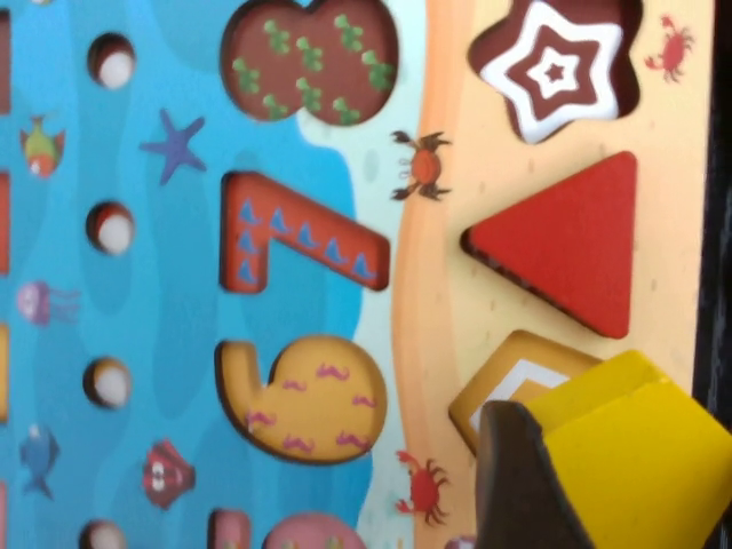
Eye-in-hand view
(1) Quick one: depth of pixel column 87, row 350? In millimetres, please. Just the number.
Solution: 160
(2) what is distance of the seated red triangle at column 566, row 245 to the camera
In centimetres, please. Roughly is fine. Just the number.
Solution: 13
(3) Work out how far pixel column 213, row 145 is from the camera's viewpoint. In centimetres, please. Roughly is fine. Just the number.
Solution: 15
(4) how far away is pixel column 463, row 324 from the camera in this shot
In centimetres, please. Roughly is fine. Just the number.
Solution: 14
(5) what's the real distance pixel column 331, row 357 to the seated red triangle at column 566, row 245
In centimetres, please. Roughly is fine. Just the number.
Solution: 5
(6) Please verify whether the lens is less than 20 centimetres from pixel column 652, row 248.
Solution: yes
